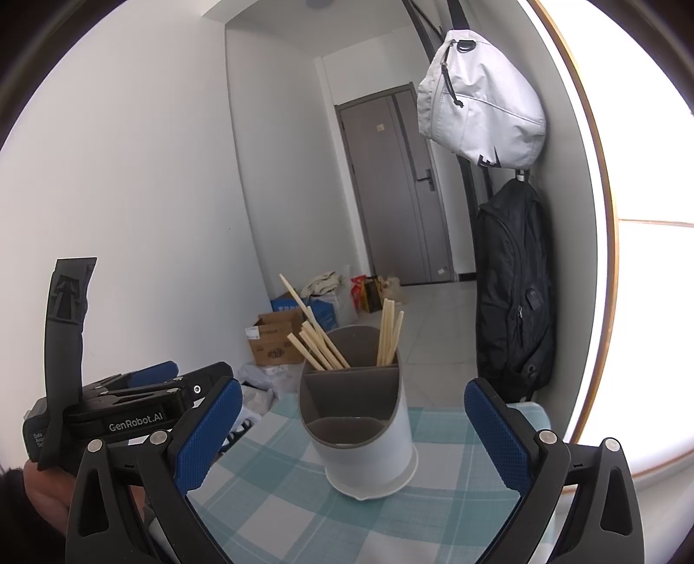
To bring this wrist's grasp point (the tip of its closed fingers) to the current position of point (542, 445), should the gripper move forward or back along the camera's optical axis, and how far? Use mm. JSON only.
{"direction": "back", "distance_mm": 71}

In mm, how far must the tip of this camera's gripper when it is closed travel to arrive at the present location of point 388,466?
170

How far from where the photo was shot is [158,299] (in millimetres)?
875

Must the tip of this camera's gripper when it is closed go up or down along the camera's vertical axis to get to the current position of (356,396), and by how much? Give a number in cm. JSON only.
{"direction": "down", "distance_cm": 6.6}

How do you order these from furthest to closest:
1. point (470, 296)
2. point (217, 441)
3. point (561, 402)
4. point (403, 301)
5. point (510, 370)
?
1. point (403, 301)
2. point (470, 296)
3. point (510, 370)
4. point (561, 402)
5. point (217, 441)

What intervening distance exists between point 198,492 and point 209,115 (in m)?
1.601

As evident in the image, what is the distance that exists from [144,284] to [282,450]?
91.4cm

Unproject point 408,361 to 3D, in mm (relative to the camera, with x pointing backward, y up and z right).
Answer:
(-1315, -303, 270)

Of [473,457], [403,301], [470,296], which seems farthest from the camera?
[403,301]

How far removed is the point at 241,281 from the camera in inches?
51.54

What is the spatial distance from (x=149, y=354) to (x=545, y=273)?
1.257 metres

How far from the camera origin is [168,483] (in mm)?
44

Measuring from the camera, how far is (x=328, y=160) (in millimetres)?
2270

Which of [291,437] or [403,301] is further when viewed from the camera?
[403,301]

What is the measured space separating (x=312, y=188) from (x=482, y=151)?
185.2 centimetres

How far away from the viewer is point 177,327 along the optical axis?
951 millimetres

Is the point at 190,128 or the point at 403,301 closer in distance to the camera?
the point at 190,128

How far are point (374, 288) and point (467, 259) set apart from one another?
0.989m

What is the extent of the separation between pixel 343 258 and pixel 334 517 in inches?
89.99

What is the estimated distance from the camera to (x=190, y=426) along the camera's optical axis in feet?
0.225

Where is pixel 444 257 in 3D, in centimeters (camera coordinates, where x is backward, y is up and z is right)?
(-244.7, 41.9, 85.6)

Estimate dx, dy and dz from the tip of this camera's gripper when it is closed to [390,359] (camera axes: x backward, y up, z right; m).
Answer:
(-0.137, -0.023, 0.035)

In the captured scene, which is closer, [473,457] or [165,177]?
[473,457]

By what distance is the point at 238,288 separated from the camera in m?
1.289

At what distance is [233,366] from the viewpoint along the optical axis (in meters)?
1.212

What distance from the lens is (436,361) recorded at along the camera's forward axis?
1.253 metres

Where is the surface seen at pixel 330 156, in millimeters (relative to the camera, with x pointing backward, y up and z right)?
(-2294, 1388, -242)
